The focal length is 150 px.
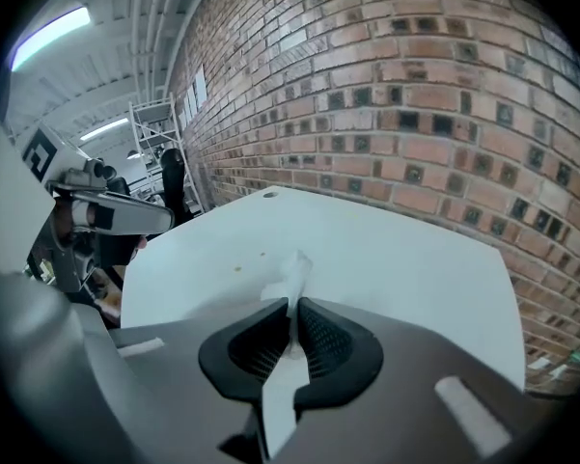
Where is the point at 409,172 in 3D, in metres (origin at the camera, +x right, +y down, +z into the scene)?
(0.285, -0.141, 0.270)

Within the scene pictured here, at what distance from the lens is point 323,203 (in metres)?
0.426

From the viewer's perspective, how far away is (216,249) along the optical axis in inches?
11.58

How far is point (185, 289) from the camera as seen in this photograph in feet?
0.689

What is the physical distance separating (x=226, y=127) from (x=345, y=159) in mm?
757

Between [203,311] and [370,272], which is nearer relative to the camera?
[203,311]

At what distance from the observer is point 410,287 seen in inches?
6.57

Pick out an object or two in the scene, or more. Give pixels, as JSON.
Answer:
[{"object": "tissue", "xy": [295, 272]}]

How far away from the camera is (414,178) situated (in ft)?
0.882

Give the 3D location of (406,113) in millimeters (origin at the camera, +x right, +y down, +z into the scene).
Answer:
(255, -260, 208)

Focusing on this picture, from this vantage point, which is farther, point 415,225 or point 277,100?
point 277,100

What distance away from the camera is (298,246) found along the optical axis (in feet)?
0.903

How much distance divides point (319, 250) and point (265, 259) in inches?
3.87

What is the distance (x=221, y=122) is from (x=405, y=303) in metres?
1.119

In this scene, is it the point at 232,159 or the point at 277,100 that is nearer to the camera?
the point at 277,100

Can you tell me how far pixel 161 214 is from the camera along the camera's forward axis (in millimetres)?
118

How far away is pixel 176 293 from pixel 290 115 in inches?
22.81

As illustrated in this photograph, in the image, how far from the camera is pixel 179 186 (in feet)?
3.857
